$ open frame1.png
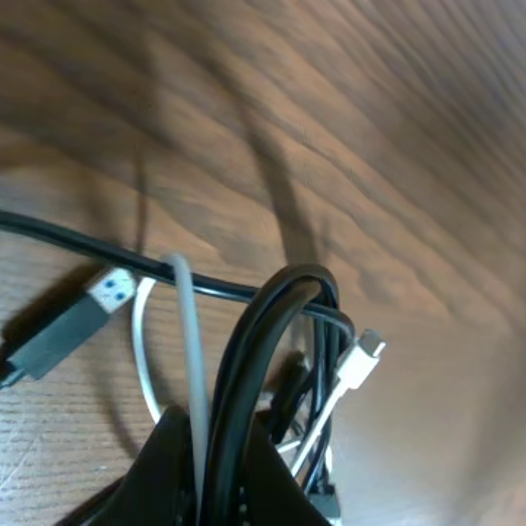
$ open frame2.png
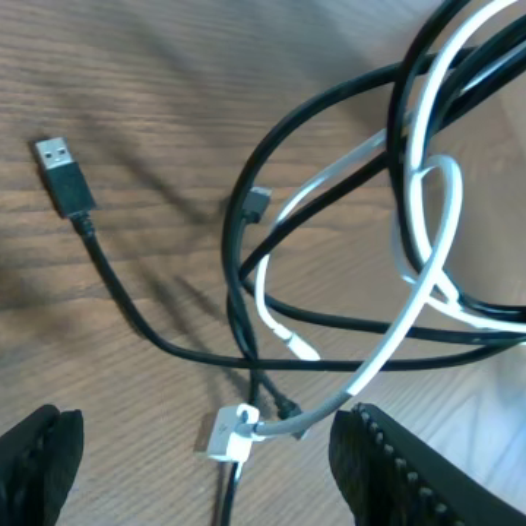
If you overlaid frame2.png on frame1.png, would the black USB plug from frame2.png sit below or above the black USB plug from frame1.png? above
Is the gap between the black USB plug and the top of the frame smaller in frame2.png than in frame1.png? yes
